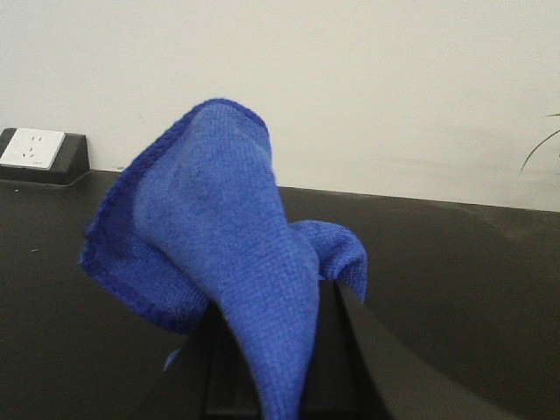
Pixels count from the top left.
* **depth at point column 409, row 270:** 60.3 centimetres
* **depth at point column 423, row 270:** 60.7 centimetres
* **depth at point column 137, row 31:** 73.9 centimetres
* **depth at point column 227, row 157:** 11.3 centimetres
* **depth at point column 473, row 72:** 75.9 centimetres
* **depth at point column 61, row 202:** 69.8 centimetres
